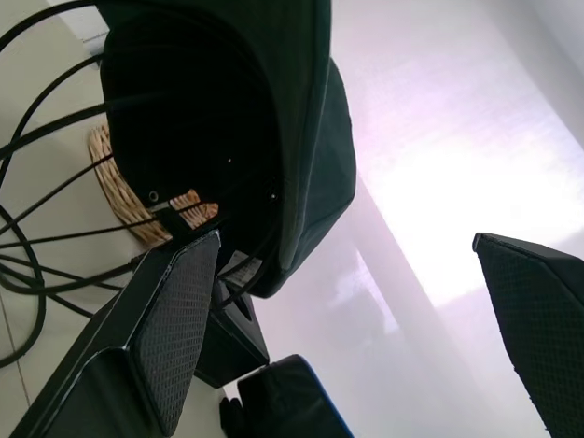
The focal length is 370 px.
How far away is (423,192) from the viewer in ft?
2.530

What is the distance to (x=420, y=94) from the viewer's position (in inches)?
31.91

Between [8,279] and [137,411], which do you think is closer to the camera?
[137,411]

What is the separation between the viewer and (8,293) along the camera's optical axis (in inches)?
9.11

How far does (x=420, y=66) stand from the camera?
821mm

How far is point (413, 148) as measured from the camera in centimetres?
79.0

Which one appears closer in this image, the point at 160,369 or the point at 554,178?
the point at 160,369

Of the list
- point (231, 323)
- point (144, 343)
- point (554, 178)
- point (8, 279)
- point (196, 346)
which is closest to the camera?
point (144, 343)

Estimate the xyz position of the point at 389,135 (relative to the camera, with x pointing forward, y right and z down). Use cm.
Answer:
(79.6, 21.1, -17.9)

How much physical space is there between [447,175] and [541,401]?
767 mm

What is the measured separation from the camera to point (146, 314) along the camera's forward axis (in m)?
0.062

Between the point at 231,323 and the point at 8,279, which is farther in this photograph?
the point at 231,323

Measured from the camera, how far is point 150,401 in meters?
0.063

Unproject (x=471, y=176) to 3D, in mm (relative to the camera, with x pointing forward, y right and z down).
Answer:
(776, 379, -90)

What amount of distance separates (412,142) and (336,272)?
325 millimetres

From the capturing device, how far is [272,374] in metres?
0.489

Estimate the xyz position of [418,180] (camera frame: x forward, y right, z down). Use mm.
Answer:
(776, 266, -81)

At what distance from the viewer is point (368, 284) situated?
0.732m

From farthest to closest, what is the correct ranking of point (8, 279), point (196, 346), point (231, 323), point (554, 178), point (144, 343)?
point (554, 178) → point (231, 323) → point (8, 279) → point (196, 346) → point (144, 343)

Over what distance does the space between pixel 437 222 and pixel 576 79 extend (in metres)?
0.454

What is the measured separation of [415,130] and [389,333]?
0.429 m

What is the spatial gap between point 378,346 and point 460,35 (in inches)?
27.77

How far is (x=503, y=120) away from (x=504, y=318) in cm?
84.8
